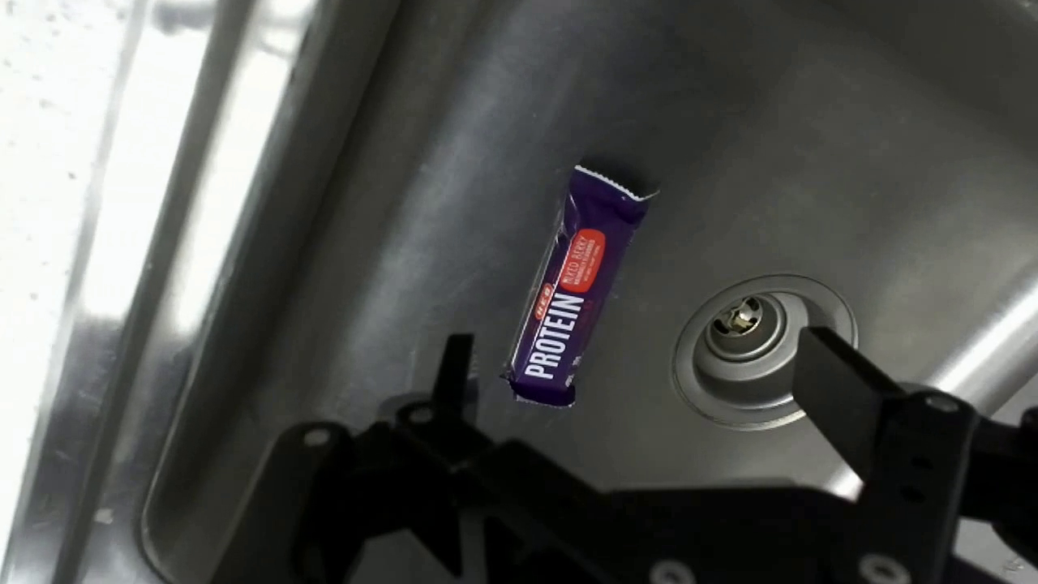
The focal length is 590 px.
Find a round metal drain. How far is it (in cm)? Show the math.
Location: (736, 343)
Edges: (708, 417), (813, 280)
Size in pixels = √((813 − 708)² + (417 − 280)²) = 173 px
Real size ≈ 11.2 cm
Depth = focal length × real size / size in pixels = 590 × 11.2 / 173 = 38.2 cm
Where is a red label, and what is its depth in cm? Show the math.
Location: (585, 252)
Edges: (571, 291), (594, 229)
Size in pixels = √((594 − 571)² + (291 − 229)²) = 66 px
Real size ≈ 3.7 cm
Depth = focal length × real size / size in pixels = 590 × 3.7 / 66 = 33.1 cm
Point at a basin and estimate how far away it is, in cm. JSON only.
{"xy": [827, 130], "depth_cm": 31.1}
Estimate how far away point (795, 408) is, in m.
0.403
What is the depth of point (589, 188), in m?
0.308
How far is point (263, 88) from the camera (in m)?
0.159
